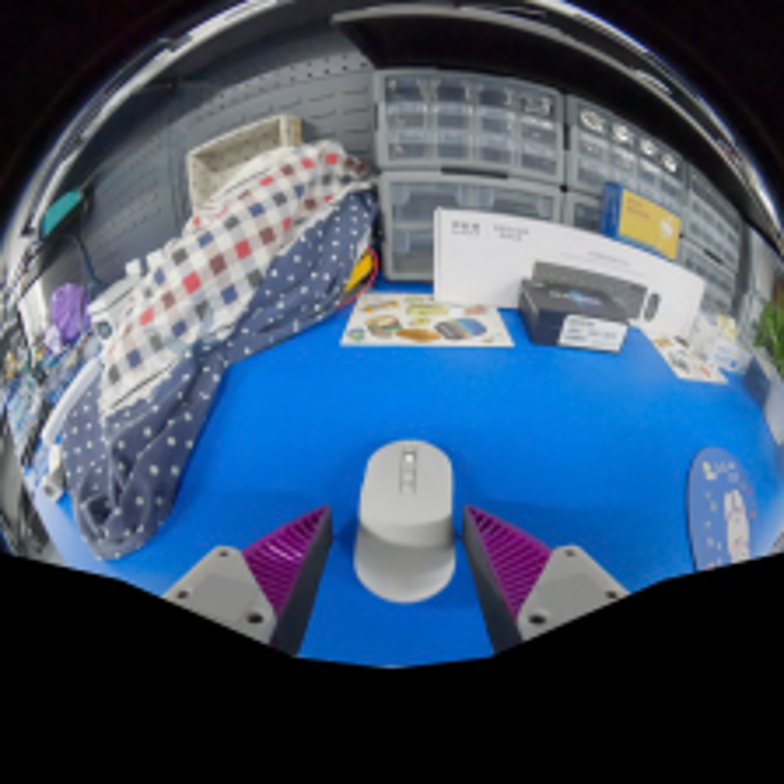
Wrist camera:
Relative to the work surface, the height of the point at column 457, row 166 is 205 millimetres.
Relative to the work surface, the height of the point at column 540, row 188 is 189 millimetres.
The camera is 201 millimetres above the work surface.
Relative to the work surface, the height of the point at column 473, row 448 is 0 millimetres.
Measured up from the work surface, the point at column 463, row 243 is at 97 millimetres.
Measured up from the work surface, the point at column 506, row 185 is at 184 millimetres.
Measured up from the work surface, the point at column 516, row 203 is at 156 millimetres.
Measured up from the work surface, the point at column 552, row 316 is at 42 millimetres.
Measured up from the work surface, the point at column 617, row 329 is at 39 millimetres.
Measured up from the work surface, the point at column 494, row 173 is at 201 millimetres.
